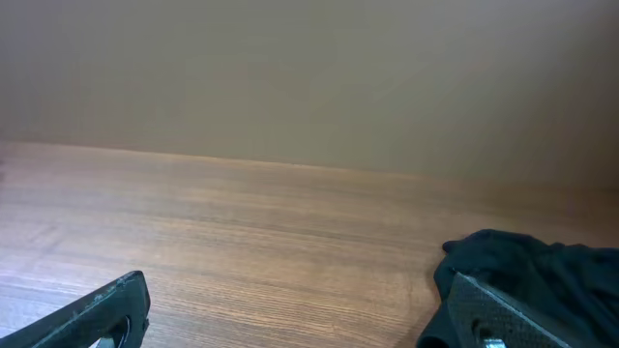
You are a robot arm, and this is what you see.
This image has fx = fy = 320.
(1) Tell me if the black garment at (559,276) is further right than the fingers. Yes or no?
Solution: yes
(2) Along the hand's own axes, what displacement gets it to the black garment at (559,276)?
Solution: right 23.0 cm; down 13.3 cm; forward 14.8 cm
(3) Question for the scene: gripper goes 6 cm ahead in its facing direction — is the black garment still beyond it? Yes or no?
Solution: yes
